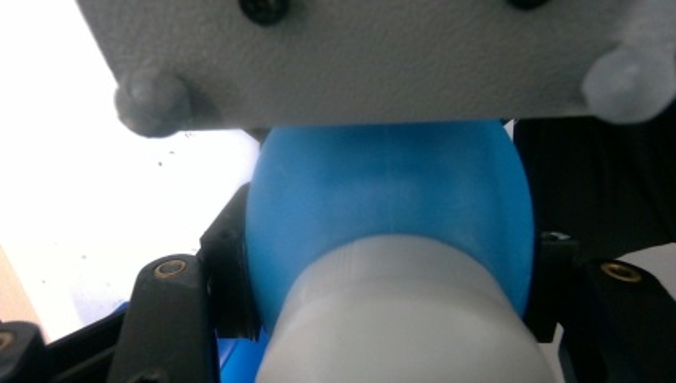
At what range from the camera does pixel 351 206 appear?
2.60 inches

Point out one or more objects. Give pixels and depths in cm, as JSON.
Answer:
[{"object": "whitish translucent cap", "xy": [383, 240], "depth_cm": 6.3}]

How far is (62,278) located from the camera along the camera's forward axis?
0.370 metres

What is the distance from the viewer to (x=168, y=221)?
1.071 ft

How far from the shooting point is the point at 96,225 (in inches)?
13.34

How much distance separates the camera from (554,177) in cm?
37.3

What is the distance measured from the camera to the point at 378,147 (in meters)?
0.067

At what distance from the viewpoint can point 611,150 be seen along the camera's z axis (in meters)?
0.348

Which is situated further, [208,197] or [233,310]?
[208,197]

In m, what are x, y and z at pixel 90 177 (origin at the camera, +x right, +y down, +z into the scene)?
(-0.231, -0.013, 0.319)

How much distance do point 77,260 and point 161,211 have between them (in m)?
0.125

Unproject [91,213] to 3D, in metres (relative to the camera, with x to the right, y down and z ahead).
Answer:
(-0.240, 0.020, 0.334)

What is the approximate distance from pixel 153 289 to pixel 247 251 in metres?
0.020

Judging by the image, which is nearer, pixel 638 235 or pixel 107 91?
pixel 107 91

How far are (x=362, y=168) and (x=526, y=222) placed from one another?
1.49 inches

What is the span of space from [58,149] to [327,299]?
1.204 feet

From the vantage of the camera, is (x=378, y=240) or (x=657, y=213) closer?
(x=378, y=240)

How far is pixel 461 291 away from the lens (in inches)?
2.05
